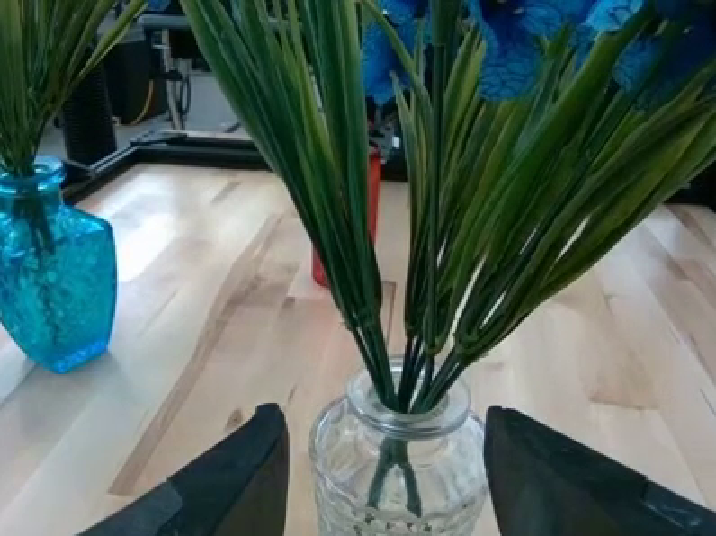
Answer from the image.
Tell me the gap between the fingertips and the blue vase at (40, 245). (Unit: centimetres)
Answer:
29.6 cm away.
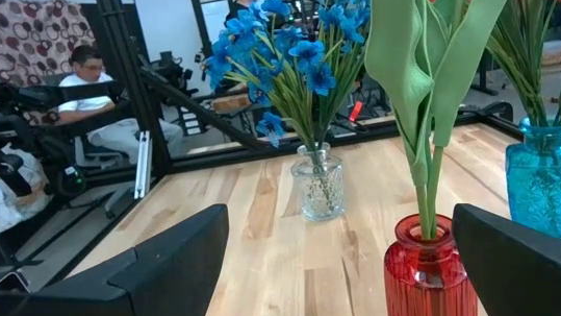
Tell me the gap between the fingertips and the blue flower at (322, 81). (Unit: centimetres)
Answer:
25.8 cm away.
